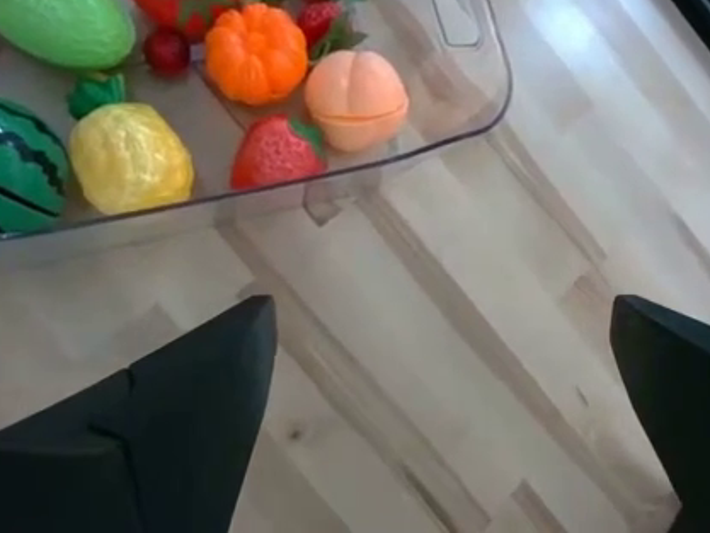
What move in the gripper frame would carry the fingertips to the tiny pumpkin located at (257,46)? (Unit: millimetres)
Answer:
The gripper should go 86 mm to the left, 42 mm up and 193 mm forward.
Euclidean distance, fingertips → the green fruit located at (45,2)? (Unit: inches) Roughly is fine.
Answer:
10 in.
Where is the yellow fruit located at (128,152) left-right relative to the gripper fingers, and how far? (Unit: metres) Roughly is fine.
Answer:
Roughly 0.13 m to the left.
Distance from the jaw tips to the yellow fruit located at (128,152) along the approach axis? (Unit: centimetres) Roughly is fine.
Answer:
13 cm more.
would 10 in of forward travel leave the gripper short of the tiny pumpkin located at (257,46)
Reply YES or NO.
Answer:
NO
